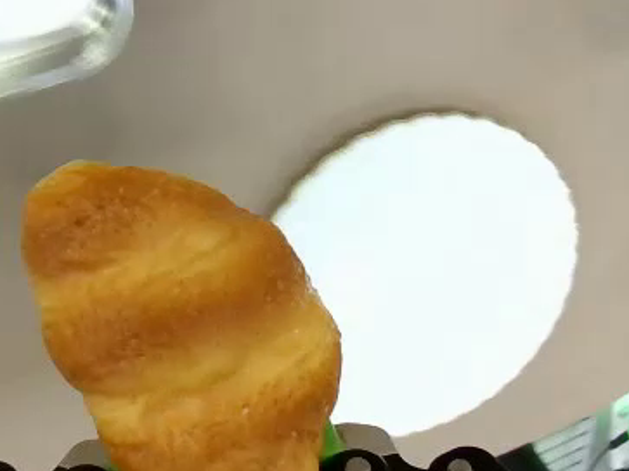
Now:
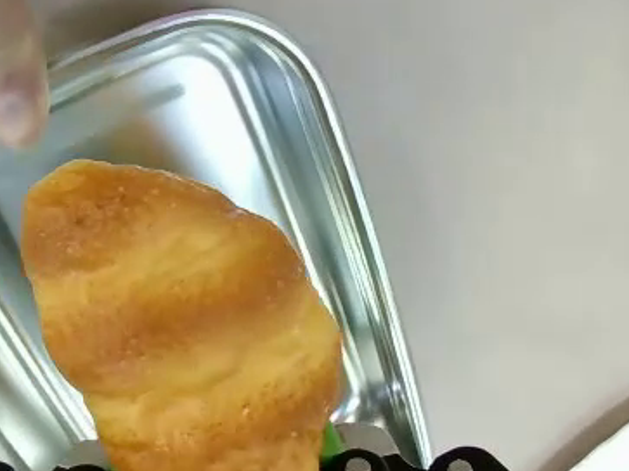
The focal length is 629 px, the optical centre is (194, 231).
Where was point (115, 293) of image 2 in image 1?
moved
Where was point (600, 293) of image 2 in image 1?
out of view
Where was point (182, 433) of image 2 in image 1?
moved
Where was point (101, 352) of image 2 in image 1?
moved
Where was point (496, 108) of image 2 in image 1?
out of view
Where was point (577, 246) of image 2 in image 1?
out of view
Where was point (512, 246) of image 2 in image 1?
out of view
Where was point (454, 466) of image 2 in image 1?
on the gripper
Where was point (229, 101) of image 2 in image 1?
out of view
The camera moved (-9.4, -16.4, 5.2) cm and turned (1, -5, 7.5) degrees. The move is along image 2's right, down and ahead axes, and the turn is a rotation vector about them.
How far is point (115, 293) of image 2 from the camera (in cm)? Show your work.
Same point in image 1: it moved, so can't triangulate
Depth by eye ≈ 9.6 cm
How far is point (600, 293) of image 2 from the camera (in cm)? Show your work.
Same point in image 1: out of view, so can't triangulate
Depth by eye ≈ 23.7 cm
